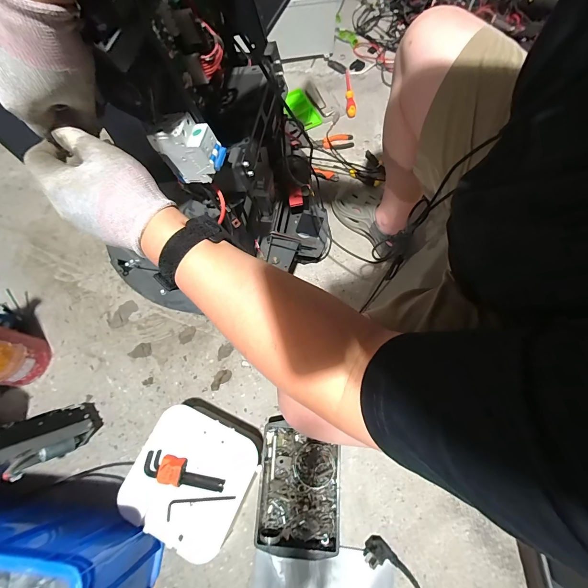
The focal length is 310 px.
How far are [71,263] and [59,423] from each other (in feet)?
1.667

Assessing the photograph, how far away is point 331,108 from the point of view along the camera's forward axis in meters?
1.148

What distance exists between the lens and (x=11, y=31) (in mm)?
217

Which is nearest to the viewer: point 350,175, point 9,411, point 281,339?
point 281,339

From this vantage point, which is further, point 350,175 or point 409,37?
point 350,175

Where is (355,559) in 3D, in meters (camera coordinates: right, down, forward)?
(0.132, 0.575, 0.677)

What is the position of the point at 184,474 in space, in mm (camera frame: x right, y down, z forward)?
(-230, 379, 657)

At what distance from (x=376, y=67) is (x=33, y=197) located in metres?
1.337

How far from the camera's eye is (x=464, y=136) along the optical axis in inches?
19.57

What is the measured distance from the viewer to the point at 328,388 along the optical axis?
0.774ft

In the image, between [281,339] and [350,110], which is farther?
[350,110]

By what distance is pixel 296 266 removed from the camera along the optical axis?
94.0 cm

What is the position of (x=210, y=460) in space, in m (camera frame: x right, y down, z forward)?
(-0.178, 0.355, 0.667)

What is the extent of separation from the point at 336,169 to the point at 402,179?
399 millimetres

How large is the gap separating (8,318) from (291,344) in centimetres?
104.8

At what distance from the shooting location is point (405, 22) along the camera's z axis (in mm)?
1248

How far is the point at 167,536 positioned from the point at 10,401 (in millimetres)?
569

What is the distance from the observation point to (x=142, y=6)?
245 mm

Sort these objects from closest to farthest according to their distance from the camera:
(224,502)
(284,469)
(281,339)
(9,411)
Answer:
(281,339) < (224,502) < (284,469) < (9,411)

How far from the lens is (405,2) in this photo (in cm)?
126.2

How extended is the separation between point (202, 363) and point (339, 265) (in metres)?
0.481

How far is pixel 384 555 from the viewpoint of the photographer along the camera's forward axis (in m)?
0.658

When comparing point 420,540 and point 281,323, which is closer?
point 281,323
